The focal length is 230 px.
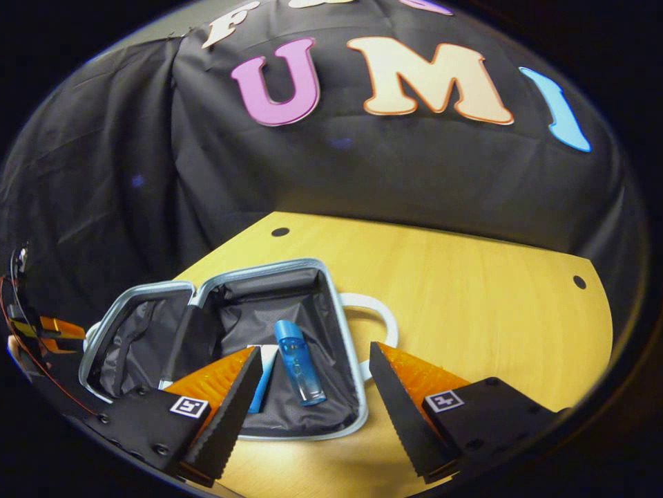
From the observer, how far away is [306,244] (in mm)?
571

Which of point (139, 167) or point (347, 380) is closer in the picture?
point (347, 380)

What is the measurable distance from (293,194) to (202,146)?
1.429ft

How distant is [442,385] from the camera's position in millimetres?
79

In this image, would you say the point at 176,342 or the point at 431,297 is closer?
the point at 176,342

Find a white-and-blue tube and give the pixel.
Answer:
(263, 377)

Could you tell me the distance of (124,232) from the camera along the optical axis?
0.551 m

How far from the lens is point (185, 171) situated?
679 mm

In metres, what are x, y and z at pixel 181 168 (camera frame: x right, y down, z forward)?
(-0.577, -0.368, 0.666)

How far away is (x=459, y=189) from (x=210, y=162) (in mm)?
827

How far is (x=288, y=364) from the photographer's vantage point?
247mm

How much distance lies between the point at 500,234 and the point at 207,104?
101.7 centimetres

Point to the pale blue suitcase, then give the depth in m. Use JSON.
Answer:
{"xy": [231, 278], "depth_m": 0.356}

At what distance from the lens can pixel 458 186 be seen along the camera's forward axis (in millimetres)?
446

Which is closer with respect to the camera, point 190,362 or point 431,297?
point 190,362

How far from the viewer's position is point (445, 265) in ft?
1.396

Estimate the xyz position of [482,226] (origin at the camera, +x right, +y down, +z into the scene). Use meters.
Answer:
(0.389, -0.068, 0.470)

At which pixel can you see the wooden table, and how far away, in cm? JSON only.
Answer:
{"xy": [480, 311], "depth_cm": 30.3}

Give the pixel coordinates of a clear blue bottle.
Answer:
[299, 361]

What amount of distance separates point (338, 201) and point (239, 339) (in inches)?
19.07

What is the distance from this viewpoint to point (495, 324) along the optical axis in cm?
26.9
